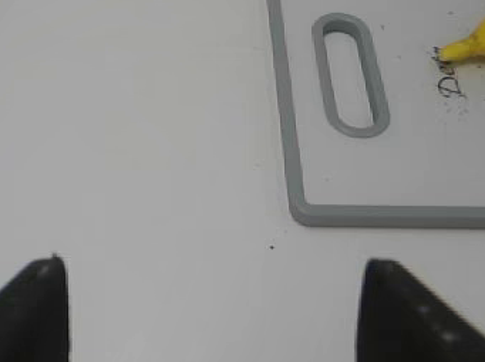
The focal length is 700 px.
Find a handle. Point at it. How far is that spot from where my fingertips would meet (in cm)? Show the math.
Where the fingertips would meet: pixel (212, 315), depth ≈ 12.0 cm
Handle: pixel (340, 23), depth ≈ 48.9 cm
Forward = object depth − fingertip depth = 48.9 − 12.0 = 36.9 cm
Right of the fingertips ≈ 9.6 cm
Down from the fingertips ≈ -10.5 cm
Distance = √(forward² + right² + down²) = √(36.9² + 9.6² + (-10.5)²) = 39.5 cm
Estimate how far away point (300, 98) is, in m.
0.44
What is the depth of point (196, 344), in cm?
34.7
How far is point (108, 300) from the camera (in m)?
0.36
